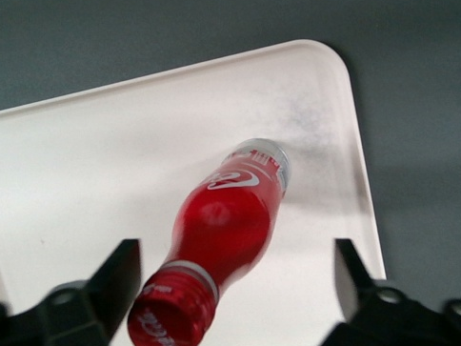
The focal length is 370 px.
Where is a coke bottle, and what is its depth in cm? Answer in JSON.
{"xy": [227, 227], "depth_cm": 16.4}
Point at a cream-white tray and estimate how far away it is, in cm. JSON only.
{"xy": [90, 151], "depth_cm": 32.3}
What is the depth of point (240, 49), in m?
0.288
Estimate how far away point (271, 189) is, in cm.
21.7
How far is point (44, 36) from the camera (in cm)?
31.2
